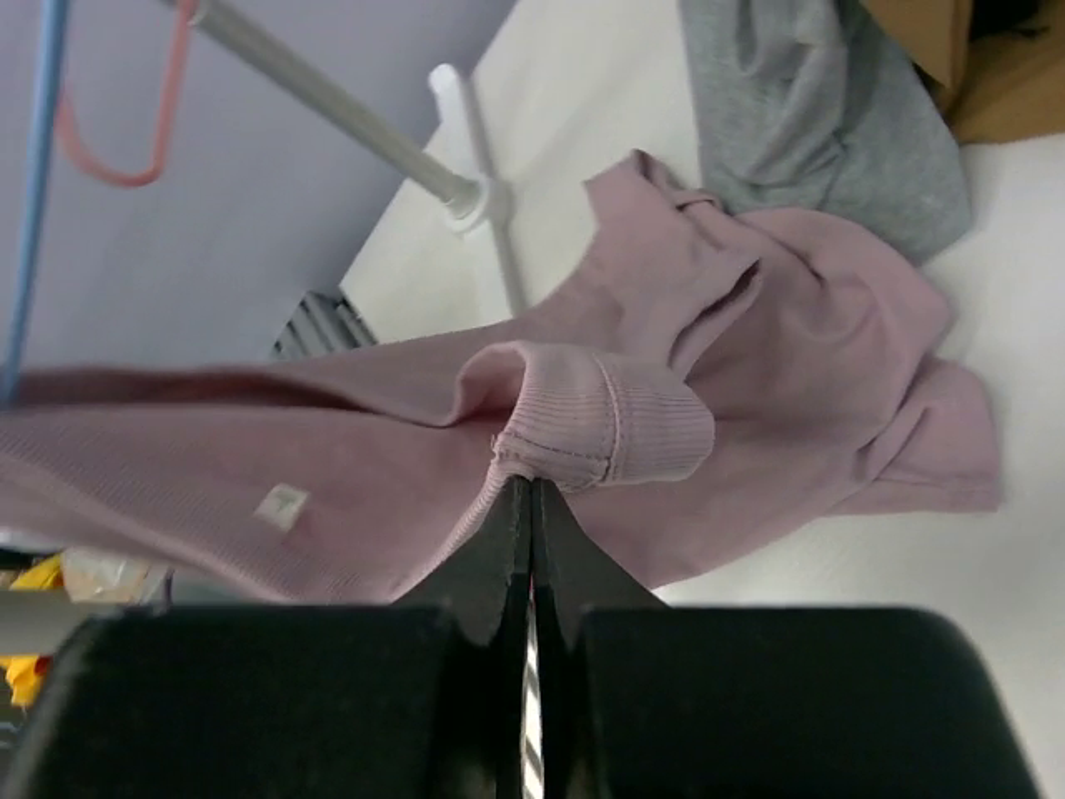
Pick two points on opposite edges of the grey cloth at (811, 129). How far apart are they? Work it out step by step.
Physical size ≈ 13.0 cm
Edges: (701, 144), (937, 113)
Size in the image = √((937 − 701)² + (144 − 113)²) = 238 px
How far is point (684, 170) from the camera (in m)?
0.448
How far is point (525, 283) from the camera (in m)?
0.521
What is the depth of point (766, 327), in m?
0.348
